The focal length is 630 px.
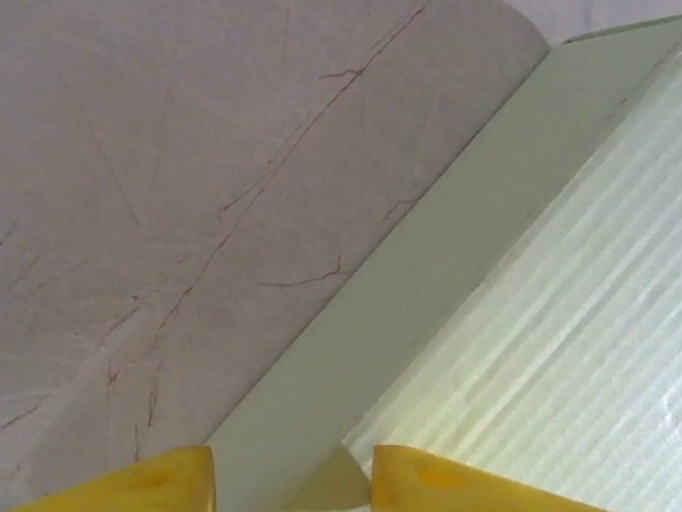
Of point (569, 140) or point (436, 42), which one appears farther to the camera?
point (436, 42)

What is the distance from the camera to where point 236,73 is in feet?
0.373

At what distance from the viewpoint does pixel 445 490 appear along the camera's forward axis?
3.01 inches

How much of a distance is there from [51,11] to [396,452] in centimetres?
9.0

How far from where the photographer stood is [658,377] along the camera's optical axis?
0.352 feet

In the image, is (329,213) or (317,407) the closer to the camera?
(317,407)

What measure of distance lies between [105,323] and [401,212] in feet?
0.207

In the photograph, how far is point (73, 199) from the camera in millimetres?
109

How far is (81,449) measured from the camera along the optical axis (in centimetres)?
12.0

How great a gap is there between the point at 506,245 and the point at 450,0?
0.187ft

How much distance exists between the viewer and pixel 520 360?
9.8cm

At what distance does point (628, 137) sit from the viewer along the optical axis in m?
0.095

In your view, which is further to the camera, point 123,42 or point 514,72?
point 514,72

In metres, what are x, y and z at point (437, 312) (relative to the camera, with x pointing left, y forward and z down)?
(-0.014, 0.095, 0.008)

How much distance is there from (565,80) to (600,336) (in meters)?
0.048

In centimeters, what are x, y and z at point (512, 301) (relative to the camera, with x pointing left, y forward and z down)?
(-2.5, 9.5, 0.7)

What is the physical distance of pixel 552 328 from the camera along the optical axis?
98mm

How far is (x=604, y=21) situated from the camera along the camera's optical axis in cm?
13.6

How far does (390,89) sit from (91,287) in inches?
2.73

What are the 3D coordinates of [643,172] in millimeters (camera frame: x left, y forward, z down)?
(-45, 97, -13)

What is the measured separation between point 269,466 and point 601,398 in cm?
5.5
